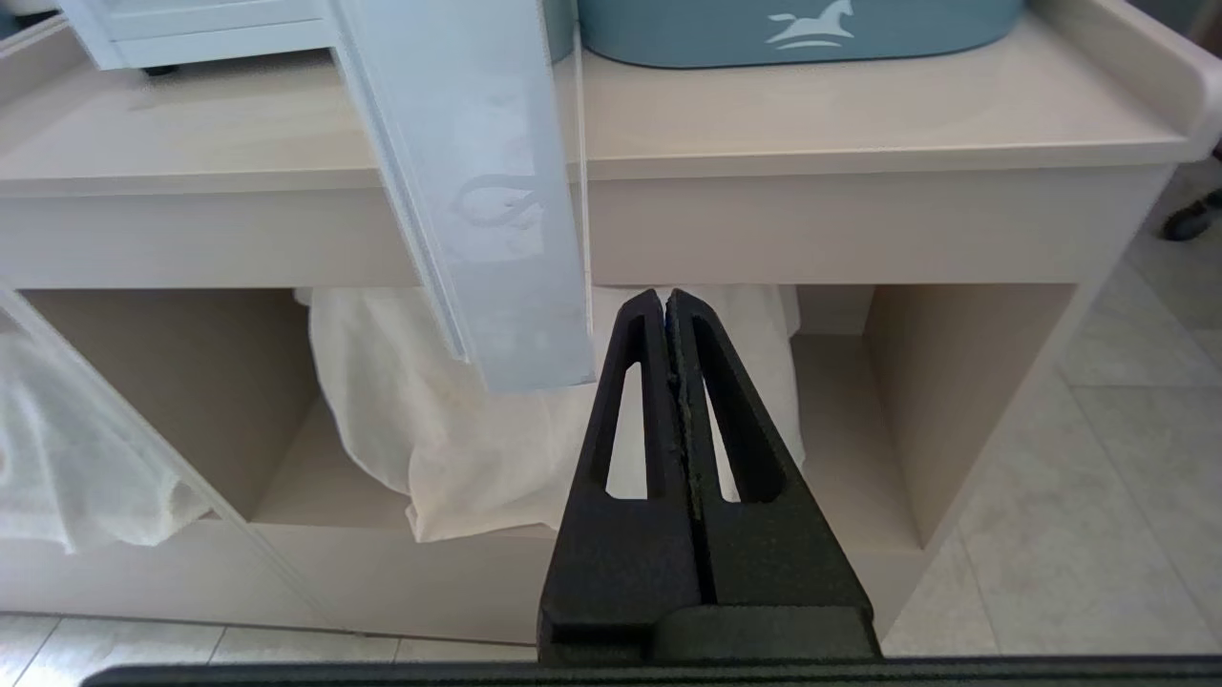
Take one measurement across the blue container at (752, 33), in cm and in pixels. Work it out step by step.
True size ≈ 29.9 cm
Opposite edges: (582, 33), (1006, 33)
Size in the image = 1006 − 582 = 424 px
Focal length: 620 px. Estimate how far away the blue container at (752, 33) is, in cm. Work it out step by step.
Distance from the camera = focal length × true size / size in the image = 620 × 29.9 / 424 = 43.7 cm
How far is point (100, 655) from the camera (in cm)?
107.5
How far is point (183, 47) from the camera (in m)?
0.487
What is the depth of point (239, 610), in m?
1.024
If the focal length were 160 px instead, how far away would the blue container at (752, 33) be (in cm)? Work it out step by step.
Distance from the camera = focal length × true size / size in the image = 160 × 29.9 / 424 = 11.3 cm
